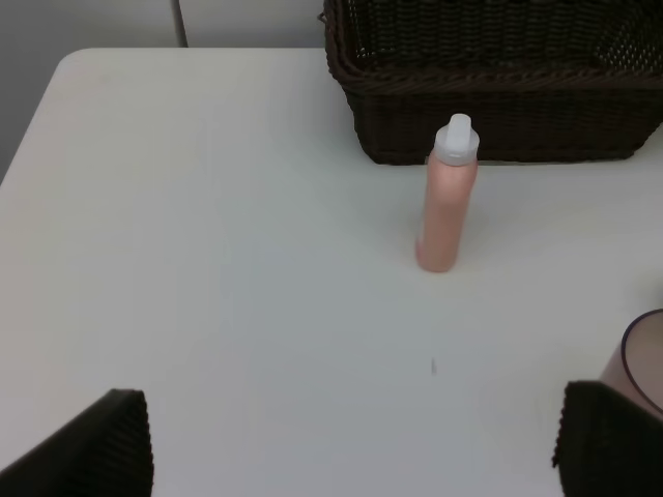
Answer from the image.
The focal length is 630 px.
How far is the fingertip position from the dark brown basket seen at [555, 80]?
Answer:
It measures 0.397 m.
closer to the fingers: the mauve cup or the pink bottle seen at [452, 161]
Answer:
The mauve cup.
